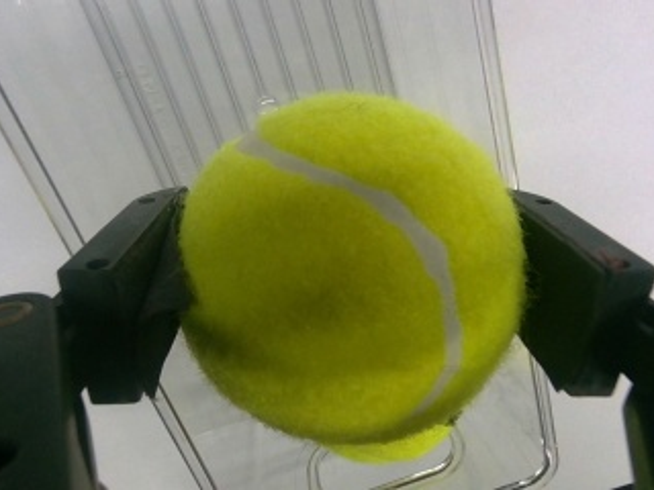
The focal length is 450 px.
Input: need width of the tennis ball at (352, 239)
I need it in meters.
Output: A gripper closing on the tennis ball at (352, 239) needs an opening of about 0.063 m.
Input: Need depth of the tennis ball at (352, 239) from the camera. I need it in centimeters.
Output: Along the camera's viewing axis, the tennis ball at (352, 239) is 7.4 cm out.
